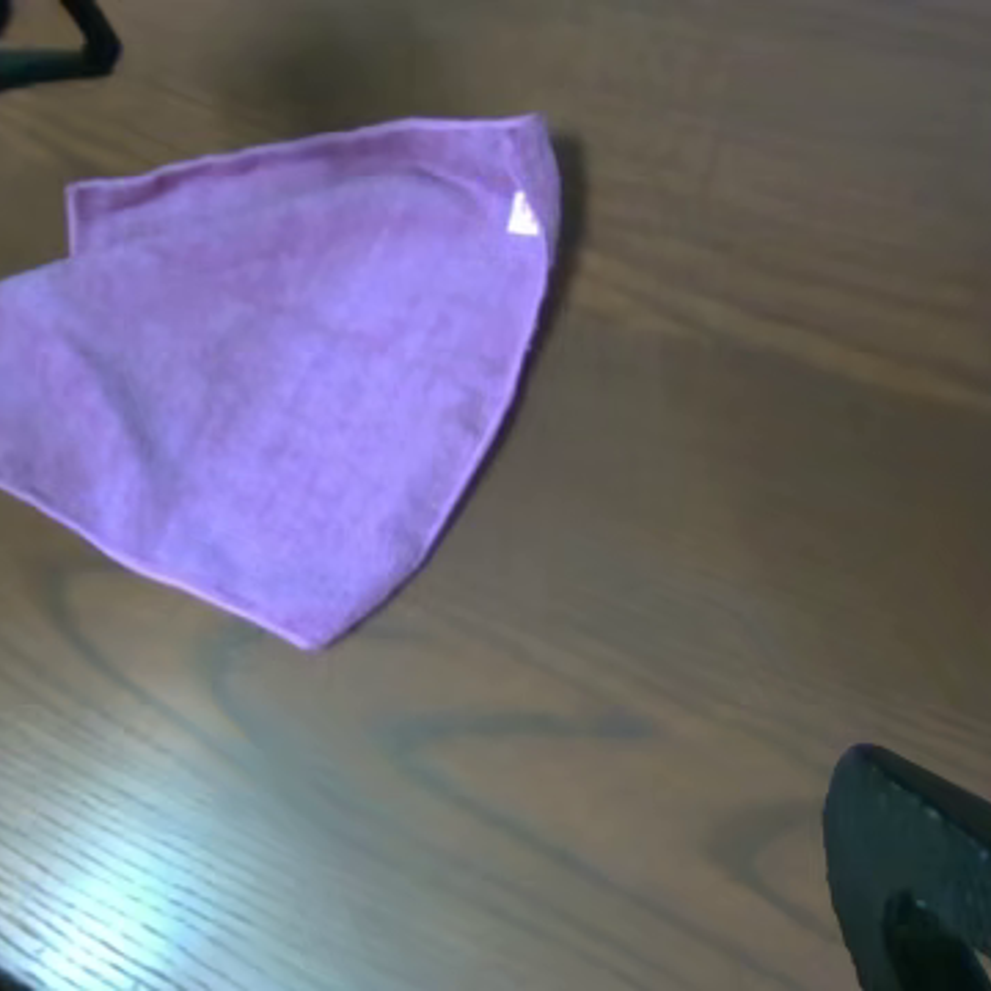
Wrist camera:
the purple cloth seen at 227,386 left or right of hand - Left
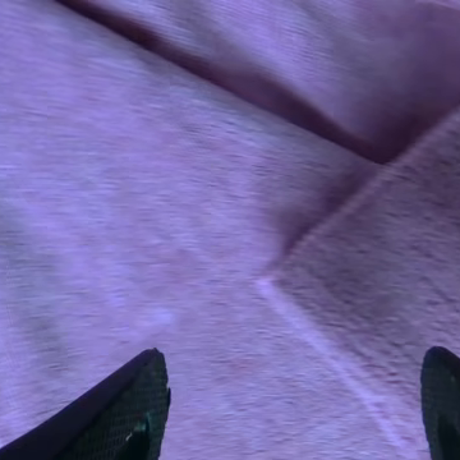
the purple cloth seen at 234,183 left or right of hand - Left
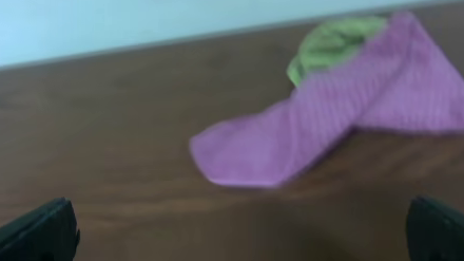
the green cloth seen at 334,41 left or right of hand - Right
